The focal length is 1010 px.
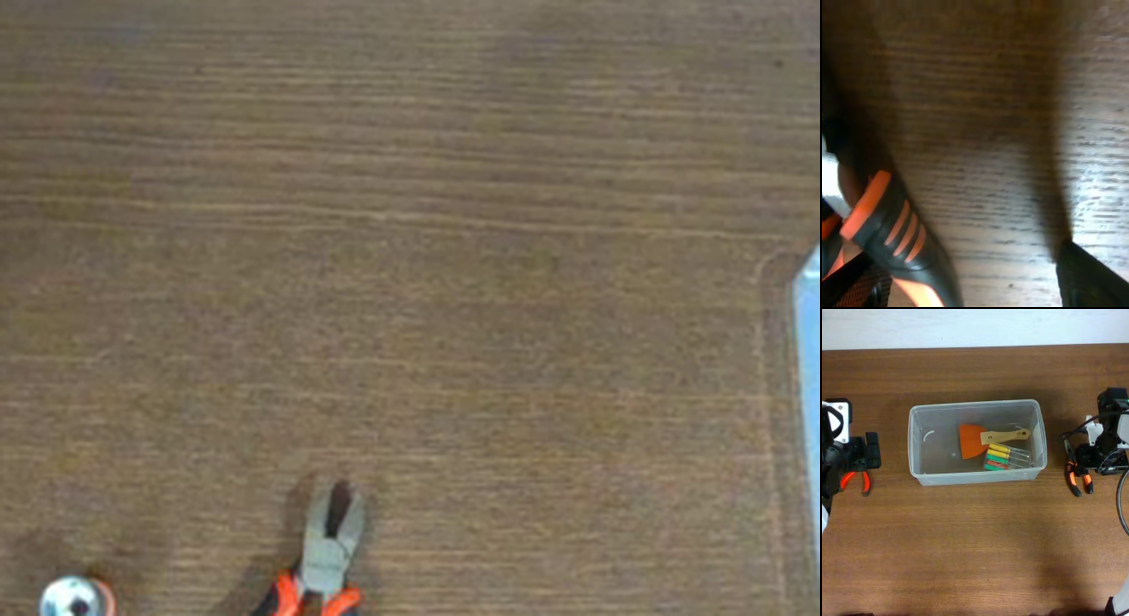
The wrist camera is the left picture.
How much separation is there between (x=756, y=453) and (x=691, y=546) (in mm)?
35

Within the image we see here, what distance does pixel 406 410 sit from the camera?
305mm

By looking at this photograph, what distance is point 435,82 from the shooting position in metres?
0.345

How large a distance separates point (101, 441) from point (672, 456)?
0.567 ft

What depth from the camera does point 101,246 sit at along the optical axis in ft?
1.075

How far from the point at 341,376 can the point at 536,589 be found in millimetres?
87

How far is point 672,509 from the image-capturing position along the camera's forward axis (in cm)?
29.1

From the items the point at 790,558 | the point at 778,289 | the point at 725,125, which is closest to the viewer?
the point at 790,558

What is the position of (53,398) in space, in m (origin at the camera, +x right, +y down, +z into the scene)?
(-0.110, 0.028, 0.310)

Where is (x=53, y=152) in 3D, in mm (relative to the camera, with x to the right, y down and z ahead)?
(-118, -50, 340)

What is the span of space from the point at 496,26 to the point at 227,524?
0.189 meters

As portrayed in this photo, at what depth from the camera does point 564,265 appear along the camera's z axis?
0.320 metres

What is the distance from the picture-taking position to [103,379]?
1.023ft

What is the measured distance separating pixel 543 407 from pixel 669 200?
81mm

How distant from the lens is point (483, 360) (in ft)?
1.016

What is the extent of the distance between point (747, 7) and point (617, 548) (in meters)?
0.192

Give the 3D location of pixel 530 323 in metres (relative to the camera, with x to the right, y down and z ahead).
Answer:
(0.037, 0.005, 0.313)

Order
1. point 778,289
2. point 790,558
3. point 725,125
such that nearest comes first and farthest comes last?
point 790,558 → point 778,289 → point 725,125

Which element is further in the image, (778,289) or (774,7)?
(774,7)

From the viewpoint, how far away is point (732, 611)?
280mm

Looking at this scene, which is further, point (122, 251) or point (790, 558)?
point (122, 251)

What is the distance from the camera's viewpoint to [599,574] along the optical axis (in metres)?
0.286
